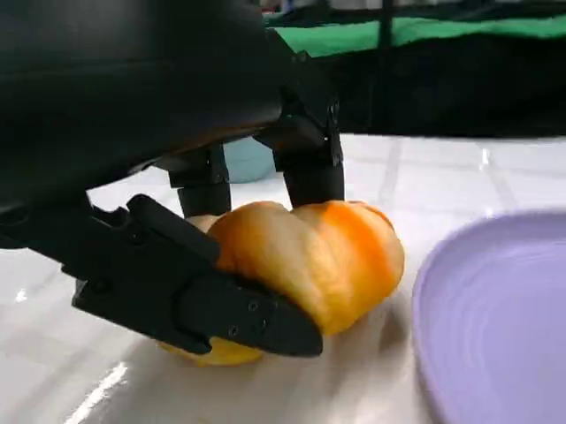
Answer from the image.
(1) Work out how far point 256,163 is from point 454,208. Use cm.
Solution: 16.1 centimeters
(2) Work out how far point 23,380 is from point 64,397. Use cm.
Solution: 2.5 centimeters
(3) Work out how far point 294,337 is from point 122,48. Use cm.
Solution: 8.8 centimeters
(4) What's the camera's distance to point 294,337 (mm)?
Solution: 108 millimeters
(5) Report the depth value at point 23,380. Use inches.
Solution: 5.8 inches
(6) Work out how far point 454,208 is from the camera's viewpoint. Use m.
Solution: 0.258 meters
